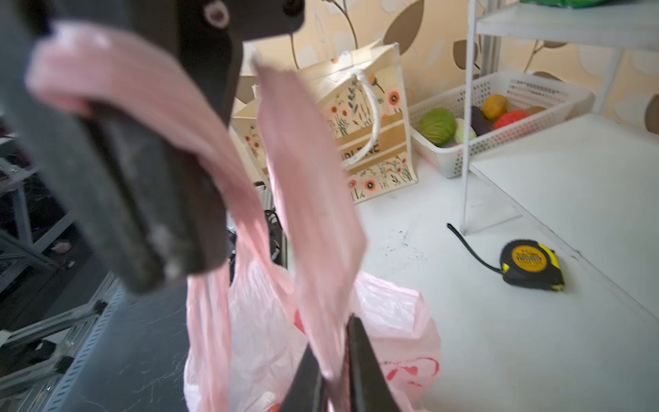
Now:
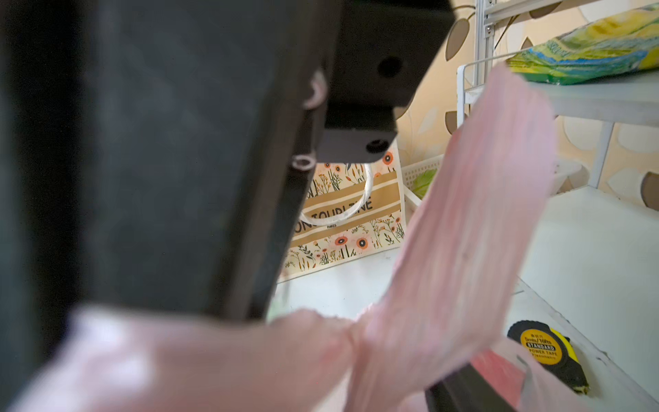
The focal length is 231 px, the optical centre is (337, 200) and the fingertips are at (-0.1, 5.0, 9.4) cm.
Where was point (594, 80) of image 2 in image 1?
[605, 2]
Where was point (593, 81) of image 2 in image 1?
[604, 4]
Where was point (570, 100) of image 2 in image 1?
[576, 27]
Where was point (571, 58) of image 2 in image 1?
out of view
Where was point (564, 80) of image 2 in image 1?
[575, 3]
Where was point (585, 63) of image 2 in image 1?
out of view
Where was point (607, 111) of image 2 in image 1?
[606, 38]
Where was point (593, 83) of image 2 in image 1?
[604, 5]
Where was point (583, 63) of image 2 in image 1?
out of view
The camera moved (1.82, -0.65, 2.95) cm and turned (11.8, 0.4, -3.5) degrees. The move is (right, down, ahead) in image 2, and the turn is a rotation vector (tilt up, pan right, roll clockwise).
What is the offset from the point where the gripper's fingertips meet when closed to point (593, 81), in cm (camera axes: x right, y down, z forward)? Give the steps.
Same point in image 1: (604, 4)
Lens distortion: small, but non-square pixels can throw off triangulation
Estimated depth ≈ 17.1 cm
Right of the camera ≈ 18.9 cm
Down from the camera ≈ -8.2 cm
Offset = (right, down, depth) - fingertips = (18.9, -8.2, 17.1) - (-0.1, 5.0, 9.4) = (19.0, -13.2, 7.7) cm
Would closing now pinch that exact spot? no
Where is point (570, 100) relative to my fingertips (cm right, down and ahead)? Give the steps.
Same point in image 1: (576, 27)
Lens distortion: small, but non-square pixels can throw off triangulation
Estimated depth ≈ 15.4 cm
Right of the camera ≈ 15.5 cm
Down from the camera ≈ -6.3 cm
Offset = (right, down, depth) - fingertips = (15.5, -6.3, 15.4) - (-0.1, 5.0, 9.4) = (15.6, -11.3, 6.0) cm
Would closing now pinch that exact spot? no
